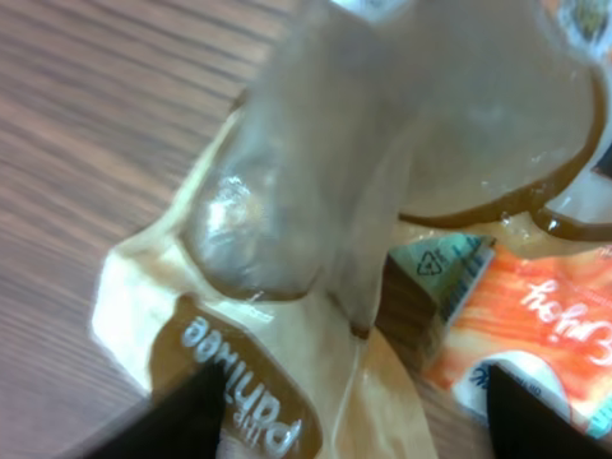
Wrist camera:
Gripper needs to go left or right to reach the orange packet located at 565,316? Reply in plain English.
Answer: I'd say right.
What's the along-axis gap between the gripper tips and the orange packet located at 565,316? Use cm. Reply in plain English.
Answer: It's 3.1 cm.
